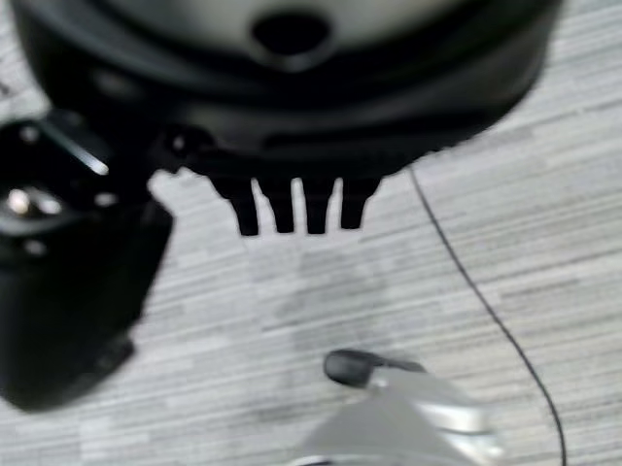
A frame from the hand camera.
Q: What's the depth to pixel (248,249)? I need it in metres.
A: Around 0.700 metres.
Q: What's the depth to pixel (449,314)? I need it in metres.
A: Around 0.596 metres.
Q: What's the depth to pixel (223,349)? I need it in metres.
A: Around 0.677 metres.
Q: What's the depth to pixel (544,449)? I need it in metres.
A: Around 0.536 metres.
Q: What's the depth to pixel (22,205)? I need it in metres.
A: Around 0.081 metres.
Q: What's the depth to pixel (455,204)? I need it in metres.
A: Around 0.630 metres.
